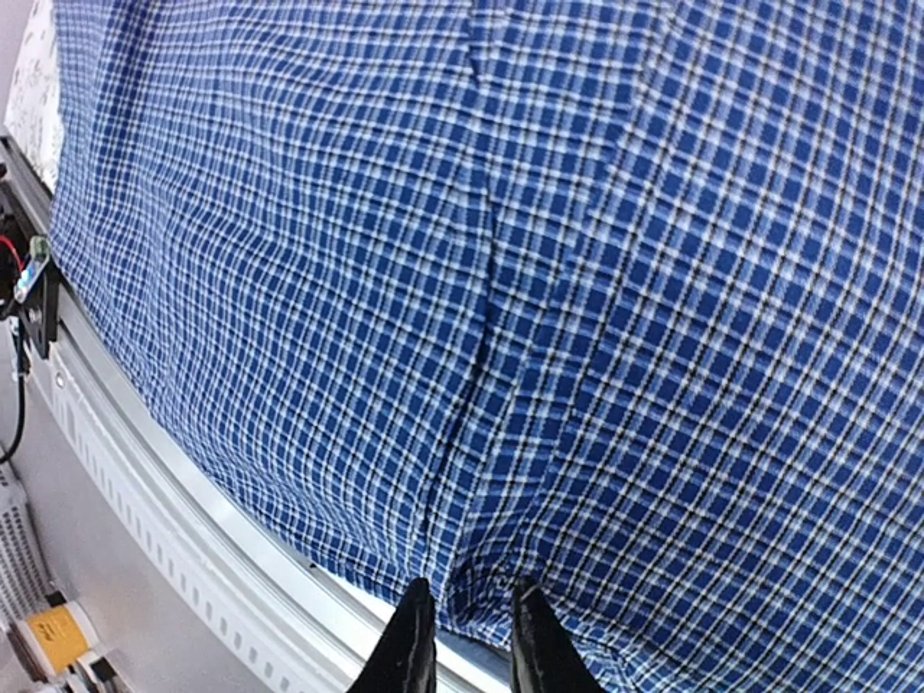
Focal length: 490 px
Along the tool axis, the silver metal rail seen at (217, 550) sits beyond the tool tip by 6.8 cm.
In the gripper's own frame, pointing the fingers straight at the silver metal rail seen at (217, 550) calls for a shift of 11.1 cm to the left and 7.5 cm down.
